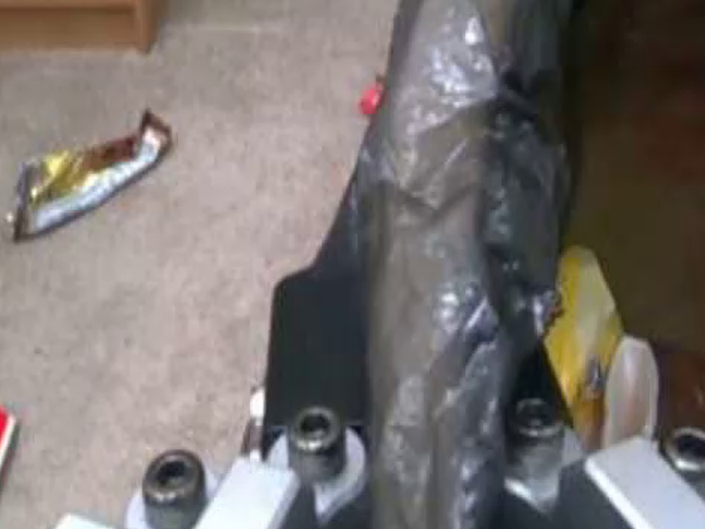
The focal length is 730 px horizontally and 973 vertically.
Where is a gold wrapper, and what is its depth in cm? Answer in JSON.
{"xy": [65, 186], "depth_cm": 78.1}
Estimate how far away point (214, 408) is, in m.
0.645
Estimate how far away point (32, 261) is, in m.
0.757
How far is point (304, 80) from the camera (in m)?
0.968
